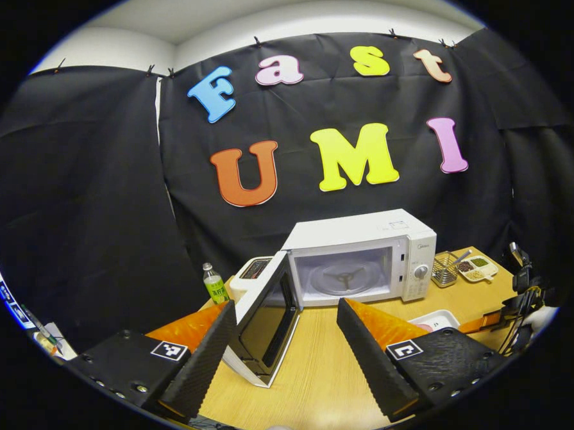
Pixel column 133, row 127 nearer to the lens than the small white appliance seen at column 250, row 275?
No.
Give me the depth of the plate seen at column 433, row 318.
The camera is separated from the plate seen at column 433, row 318 by 0.350 m.
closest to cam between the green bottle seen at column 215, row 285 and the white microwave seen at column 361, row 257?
From the camera's viewpoint, the closer of the green bottle seen at column 215, row 285 and the white microwave seen at column 361, row 257 is the green bottle.
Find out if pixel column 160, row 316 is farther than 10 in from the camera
Yes.
